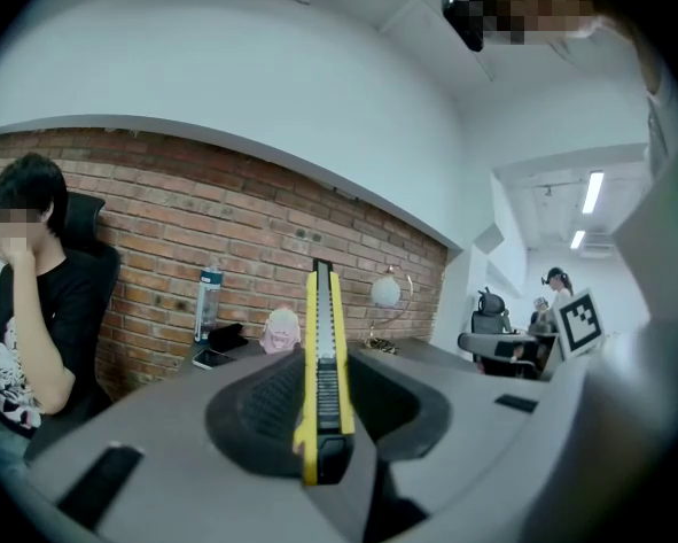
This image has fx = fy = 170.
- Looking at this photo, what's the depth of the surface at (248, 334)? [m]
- Looks like 0.584 m.
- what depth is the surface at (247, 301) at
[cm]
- Close to 57.7 cm.
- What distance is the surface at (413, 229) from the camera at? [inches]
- 39.7 in from the camera.
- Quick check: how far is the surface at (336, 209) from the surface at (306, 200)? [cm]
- It's about 14.1 cm.
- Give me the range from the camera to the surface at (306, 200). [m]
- That's 0.661 m.
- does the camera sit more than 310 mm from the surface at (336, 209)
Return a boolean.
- true
